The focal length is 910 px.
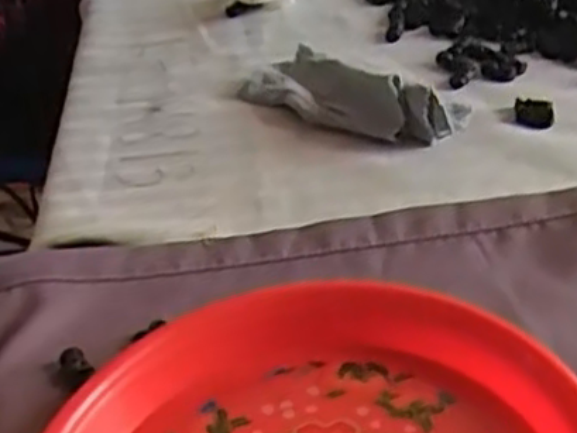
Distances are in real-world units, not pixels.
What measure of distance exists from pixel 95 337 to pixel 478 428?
0.22 meters

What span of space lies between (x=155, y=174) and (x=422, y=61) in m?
0.24

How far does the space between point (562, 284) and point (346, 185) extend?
0.17 meters

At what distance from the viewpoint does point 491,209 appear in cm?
55.9

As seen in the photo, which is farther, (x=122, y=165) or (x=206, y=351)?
(x=122, y=165)

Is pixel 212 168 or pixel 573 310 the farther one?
pixel 212 168

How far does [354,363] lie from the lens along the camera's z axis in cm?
47.2

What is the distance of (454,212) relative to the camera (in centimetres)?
55.9

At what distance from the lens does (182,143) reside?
2.252ft

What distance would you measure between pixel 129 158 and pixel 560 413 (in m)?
0.38

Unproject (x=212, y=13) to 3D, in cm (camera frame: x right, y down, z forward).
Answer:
(-7.3, -19.6, 88.0)

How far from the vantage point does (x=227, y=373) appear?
470 millimetres

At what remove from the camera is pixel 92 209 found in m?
0.62

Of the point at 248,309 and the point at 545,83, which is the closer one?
the point at 248,309

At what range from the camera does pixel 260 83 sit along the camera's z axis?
72.1 cm

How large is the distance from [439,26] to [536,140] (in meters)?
0.19

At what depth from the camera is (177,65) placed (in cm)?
79.4

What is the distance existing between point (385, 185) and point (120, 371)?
232 millimetres

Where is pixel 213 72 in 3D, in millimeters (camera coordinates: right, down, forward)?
(-63, -122, 772)

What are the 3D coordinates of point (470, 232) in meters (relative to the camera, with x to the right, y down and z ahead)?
(0.112, 0.010, 0.551)

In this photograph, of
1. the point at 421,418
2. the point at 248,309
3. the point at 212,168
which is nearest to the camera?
the point at 421,418

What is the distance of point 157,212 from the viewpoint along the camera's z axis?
24.04 inches

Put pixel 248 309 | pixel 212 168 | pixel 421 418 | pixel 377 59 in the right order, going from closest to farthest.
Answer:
pixel 421 418
pixel 248 309
pixel 212 168
pixel 377 59
